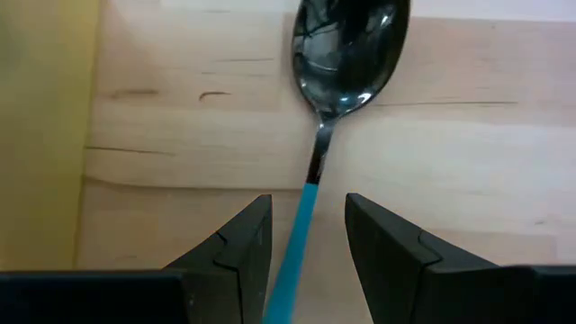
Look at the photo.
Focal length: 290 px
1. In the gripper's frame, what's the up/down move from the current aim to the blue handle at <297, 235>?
Down: 1.3cm
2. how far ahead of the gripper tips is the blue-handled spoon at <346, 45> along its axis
Around 2.0cm
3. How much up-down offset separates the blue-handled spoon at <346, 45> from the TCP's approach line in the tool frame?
Up: 5.7cm
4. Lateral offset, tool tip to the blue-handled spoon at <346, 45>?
Right: 1.2cm
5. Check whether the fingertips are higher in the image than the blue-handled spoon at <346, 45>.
No
